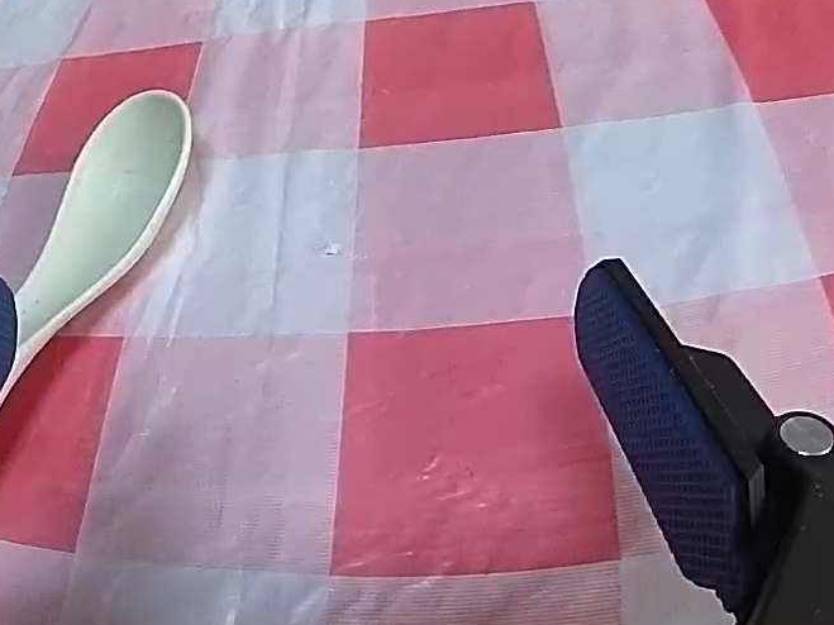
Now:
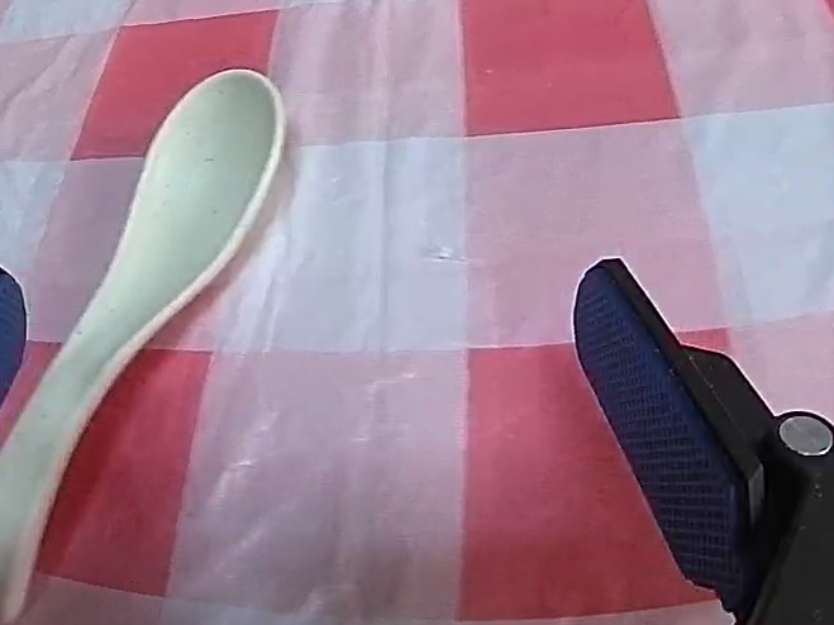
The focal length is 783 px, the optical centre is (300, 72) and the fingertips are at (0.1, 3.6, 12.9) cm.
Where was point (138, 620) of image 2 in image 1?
[47, 573]
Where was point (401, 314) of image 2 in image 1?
[290, 303]
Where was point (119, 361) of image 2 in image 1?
[34, 346]
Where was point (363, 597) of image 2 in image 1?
[245, 553]
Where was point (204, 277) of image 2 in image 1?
[113, 274]
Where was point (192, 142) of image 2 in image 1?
[114, 157]
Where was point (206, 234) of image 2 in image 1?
[121, 237]
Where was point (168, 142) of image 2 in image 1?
[92, 157]
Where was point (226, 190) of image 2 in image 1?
[142, 198]
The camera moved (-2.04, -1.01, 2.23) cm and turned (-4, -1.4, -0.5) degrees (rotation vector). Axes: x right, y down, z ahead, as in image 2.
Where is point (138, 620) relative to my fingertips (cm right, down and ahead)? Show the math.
Same point in image 1: (47, 573)
Lens distortion: too large to triangulate
Estimated depth ≈ 12.6 cm
Right of the camera ≈ -3.2 cm
Down from the camera ≈ 11.0 cm
From the fingertips = (right, down, depth) - fingertips = (-3.2, 11.0, 12.6) - (0.1, 3.6, 12.9) = (-3.3, 7.4, -0.3) cm
Between the fingers? no
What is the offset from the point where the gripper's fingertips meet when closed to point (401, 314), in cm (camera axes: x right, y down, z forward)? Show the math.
Same point in image 1: (290, 303)
Lens distortion: small
With the camera's turn undone = (290, 303) rotated by (4, 1.4, 0.5) degrees = (307, 245)
Shift in x = 307 - 401 = -94 px
Pixels from centre = 307 - 300 = 7 px
Depth = (focal length × move right - pixels from centre × move ahead) / shift = (783 × (-2.04) - 7 × 2.23) / (-94) = (-1597.32 - 15.61) / (-94) = -1612.93 / (-94) = 17.2 cm
Right of the camera ≈ 2.3 cm
Down from the camera ≈ 5.5 cm
From the fingertips = (right, down, depth) - fingertips = (2.3, 5.5, 17.2) - (0.1, 3.6, 12.9) = (2.2, 1.9, 4.3) cm
Between the fingers? no
